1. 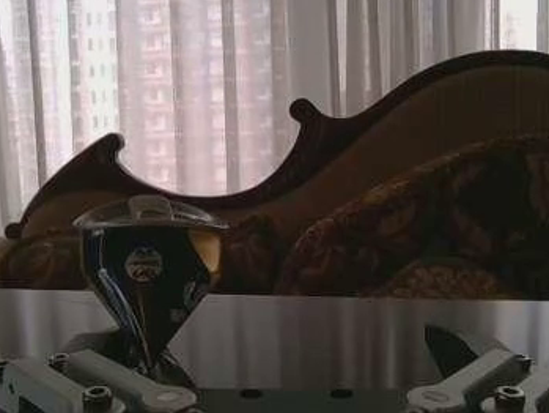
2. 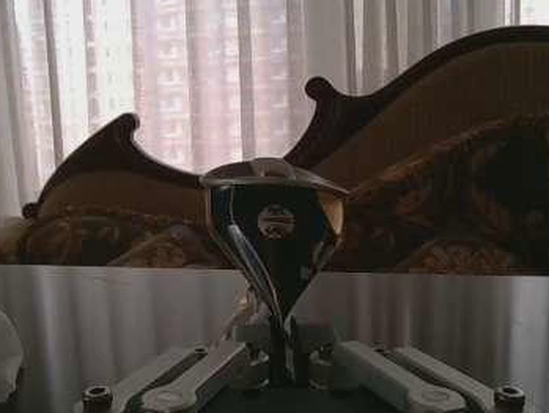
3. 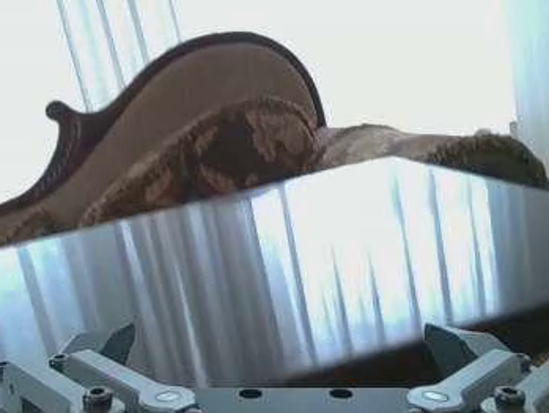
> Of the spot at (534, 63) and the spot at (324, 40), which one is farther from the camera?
The spot at (324, 40)
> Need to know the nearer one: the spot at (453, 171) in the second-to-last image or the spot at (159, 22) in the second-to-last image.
The spot at (453, 171) in the second-to-last image
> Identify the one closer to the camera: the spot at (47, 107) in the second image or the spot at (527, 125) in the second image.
The spot at (527, 125) in the second image
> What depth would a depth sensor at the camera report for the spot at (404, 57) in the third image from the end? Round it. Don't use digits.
Two hundred seventeen centimetres
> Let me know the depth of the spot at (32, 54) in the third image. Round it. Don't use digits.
Two hundred thirty centimetres
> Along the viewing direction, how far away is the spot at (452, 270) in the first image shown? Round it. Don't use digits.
One hundred twenty-seven centimetres
